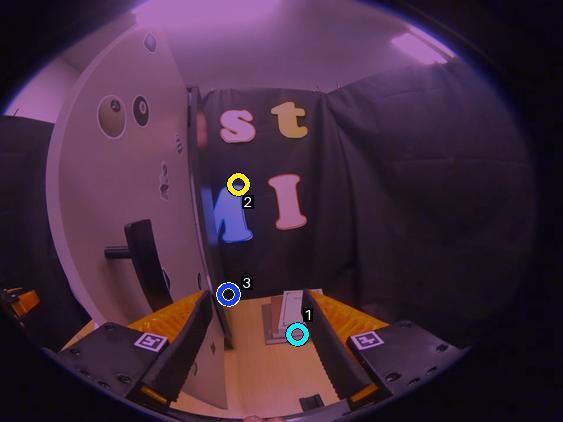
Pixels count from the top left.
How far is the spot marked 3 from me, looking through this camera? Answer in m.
0.863 m

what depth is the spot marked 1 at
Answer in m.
0.502 m

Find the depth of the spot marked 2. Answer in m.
0.887 m

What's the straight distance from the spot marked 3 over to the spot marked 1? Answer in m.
0.495 m

